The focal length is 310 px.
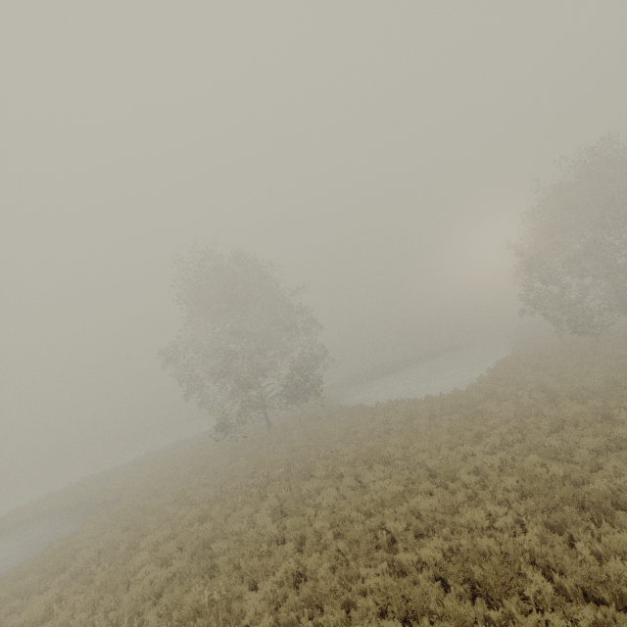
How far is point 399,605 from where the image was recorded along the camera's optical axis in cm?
632

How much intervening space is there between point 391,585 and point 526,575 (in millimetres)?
2657

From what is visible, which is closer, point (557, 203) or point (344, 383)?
point (557, 203)

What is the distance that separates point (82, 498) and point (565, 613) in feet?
105

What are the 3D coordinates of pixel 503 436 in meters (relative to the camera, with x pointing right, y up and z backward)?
(7.58, -4.91, -12.53)

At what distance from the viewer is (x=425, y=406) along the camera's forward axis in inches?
845

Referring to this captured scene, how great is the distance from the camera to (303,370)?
2852 centimetres

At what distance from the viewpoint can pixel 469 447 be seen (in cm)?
1242

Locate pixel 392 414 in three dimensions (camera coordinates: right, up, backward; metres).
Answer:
(5.44, -6.99, -21.62)

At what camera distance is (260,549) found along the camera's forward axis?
9672mm

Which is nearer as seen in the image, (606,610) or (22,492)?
(606,610)

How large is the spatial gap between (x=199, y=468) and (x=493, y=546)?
19.5 m

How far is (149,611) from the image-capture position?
843cm

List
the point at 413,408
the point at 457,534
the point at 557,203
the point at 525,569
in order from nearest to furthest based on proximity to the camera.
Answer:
the point at 525,569, the point at 457,534, the point at 413,408, the point at 557,203

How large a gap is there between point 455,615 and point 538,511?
3.72 meters

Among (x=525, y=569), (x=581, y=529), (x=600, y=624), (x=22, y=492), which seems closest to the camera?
(x=600, y=624)

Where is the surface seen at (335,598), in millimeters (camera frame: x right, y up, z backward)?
(505, -6514, -7176)

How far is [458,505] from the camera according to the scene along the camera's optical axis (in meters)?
8.96

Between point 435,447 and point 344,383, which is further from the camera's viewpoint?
point 344,383

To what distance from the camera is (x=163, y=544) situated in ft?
41.3

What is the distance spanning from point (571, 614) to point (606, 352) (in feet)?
73.2

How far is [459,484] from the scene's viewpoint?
33.1ft

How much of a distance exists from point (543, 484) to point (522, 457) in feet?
7.61
